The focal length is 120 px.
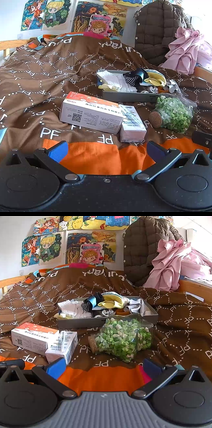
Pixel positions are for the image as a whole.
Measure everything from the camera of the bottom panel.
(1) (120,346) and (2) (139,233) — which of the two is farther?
(2) (139,233)

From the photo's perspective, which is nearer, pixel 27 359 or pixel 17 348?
pixel 27 359

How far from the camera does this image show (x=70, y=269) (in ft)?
2.641

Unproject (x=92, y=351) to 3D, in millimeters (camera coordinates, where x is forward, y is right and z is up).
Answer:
(294, -32, -73)

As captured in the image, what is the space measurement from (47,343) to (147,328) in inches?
9.83

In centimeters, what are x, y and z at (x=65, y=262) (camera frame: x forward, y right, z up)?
(113.4, -43.2, 64.3)

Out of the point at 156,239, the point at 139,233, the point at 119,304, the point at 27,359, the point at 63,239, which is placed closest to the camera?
the point at 27,359

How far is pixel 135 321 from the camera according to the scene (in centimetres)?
34.3

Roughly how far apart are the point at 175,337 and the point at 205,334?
9.7 centimetres

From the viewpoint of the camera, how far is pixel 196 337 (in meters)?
0.239

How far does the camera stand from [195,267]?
1.495 ft

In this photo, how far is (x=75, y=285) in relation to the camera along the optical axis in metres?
0.707

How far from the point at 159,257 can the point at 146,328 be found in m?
0.569

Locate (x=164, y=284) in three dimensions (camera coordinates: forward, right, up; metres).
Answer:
(0.531, 0.290, 0.187)

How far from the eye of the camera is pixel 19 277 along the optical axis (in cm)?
81.7

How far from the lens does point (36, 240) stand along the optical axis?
96.8cm

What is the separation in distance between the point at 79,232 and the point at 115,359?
1312 millimetres

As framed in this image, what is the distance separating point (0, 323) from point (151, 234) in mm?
1018

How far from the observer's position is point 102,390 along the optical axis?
188 mm

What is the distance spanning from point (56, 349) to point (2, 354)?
0.497ft

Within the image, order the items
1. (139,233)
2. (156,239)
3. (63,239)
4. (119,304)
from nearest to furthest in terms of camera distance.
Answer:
(119,304), (156,239), (139,233), (63,239)

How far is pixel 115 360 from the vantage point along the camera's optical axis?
278 mm

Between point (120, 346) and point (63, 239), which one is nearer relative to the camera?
point (120, 346)
